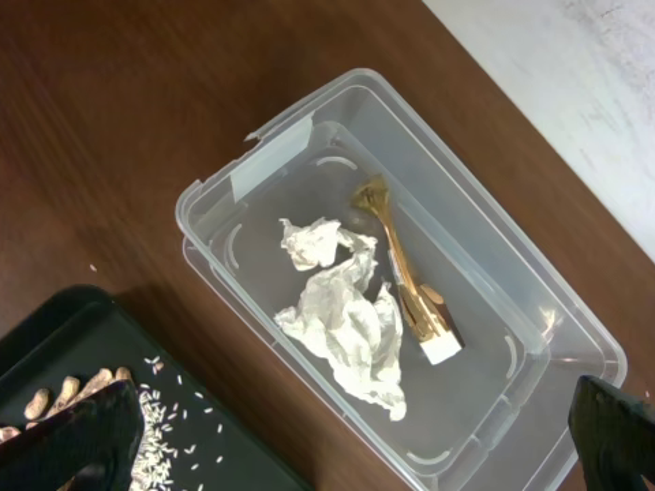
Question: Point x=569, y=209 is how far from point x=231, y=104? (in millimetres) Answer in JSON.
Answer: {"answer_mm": 371}

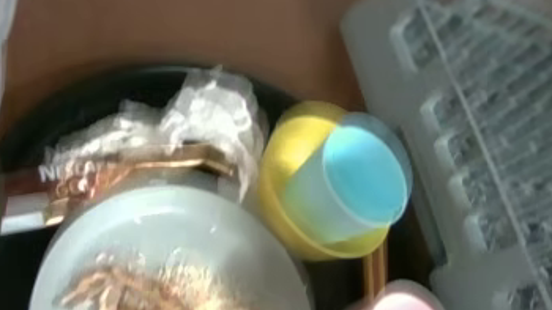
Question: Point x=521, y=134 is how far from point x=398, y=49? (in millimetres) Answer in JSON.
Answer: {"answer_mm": 234}

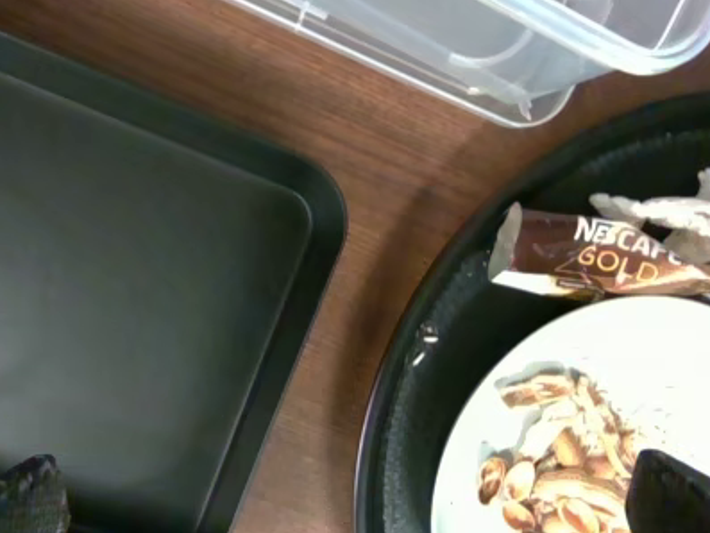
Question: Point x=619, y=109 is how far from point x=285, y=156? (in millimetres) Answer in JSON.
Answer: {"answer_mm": 159}

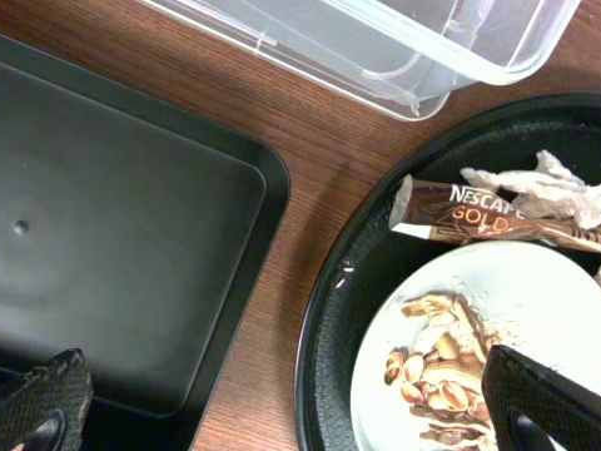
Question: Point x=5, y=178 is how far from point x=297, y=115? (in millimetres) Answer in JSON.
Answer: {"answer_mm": 175}

